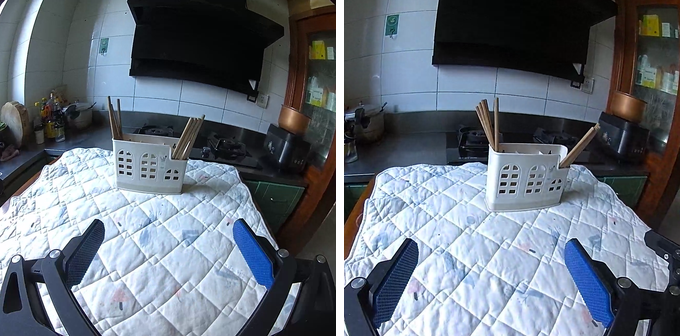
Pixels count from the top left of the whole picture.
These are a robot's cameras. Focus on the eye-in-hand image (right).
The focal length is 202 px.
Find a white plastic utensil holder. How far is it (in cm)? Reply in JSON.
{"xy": [526, 182], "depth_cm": 43.6}
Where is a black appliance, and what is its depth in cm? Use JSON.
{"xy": [623, 141], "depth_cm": 88.7}
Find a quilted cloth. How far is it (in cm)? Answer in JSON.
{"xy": [489, 269], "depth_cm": 31.9}
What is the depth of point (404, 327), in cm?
20.6
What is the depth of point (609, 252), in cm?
36.1
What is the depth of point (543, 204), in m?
0.486
